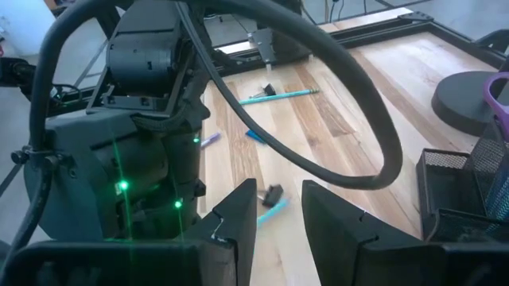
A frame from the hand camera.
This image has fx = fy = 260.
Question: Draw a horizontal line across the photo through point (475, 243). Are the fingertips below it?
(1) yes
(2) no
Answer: 2

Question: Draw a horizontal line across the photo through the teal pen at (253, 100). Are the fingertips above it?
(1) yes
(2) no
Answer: 2

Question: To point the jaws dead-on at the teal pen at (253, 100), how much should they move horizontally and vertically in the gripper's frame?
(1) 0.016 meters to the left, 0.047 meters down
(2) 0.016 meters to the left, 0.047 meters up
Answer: 1

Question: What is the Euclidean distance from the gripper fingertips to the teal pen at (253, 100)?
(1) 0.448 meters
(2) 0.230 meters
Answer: 1

